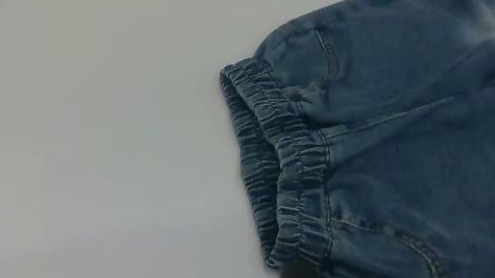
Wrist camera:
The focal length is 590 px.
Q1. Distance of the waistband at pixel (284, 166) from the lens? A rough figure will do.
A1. 20 inches

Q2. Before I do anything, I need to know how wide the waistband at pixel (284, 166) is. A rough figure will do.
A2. 3 inches

